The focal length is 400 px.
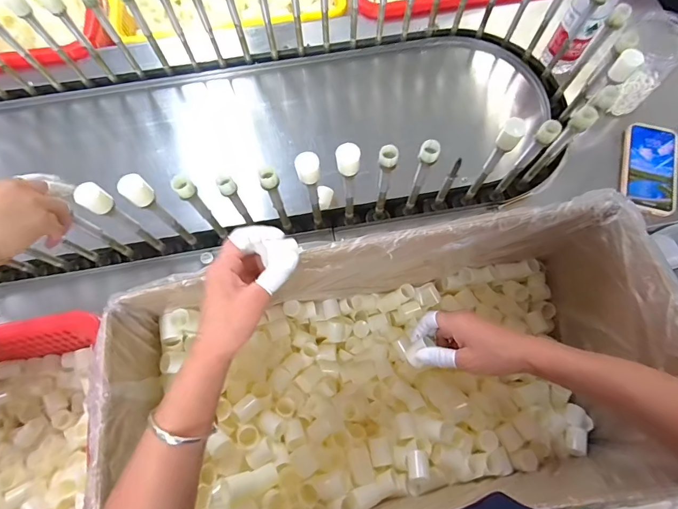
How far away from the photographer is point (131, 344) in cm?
47.8

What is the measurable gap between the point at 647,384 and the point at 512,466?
0.262m

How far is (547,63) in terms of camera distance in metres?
0.722

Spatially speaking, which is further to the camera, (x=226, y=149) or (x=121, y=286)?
(x=226, y=149)

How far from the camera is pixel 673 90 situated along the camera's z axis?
682mm

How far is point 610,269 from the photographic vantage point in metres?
0.499

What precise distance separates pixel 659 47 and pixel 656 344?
485 mm

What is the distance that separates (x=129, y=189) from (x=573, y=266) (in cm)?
60.6

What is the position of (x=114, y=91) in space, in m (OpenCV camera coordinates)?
(-0.432, -0.315, 0.748)

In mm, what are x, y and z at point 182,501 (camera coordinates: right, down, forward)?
(-138, 215, 365)

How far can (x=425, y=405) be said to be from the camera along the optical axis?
0.604 metres

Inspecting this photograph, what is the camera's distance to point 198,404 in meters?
0.375

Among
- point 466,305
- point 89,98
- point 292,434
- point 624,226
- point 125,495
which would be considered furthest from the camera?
point 89,98

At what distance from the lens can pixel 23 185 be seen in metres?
0.405

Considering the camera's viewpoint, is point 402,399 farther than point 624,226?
Yes

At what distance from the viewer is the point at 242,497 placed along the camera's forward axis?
1.628 ft

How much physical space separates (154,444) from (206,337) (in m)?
0.096

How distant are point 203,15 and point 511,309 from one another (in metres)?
0.698

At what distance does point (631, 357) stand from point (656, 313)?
8.1 centimetres

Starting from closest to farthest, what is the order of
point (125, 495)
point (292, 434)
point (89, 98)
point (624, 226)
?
1. point (125, 495)
2. point (624, 226)
3. point (292, 434)
4. point (89, 98)

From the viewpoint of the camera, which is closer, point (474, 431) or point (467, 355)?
point (467, 355)

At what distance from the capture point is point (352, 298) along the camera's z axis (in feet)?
2.348

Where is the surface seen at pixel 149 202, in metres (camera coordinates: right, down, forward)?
(-0.230, -0.065, 0.480)
